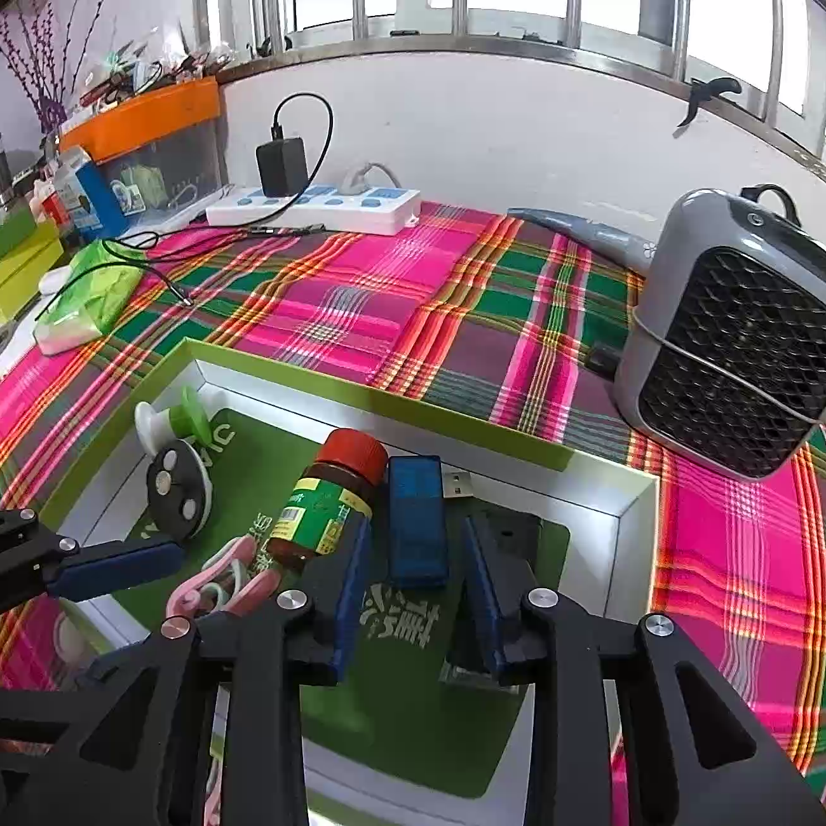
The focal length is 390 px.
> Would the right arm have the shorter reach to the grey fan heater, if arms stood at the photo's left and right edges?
Yes.
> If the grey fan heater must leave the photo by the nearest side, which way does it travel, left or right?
Right.
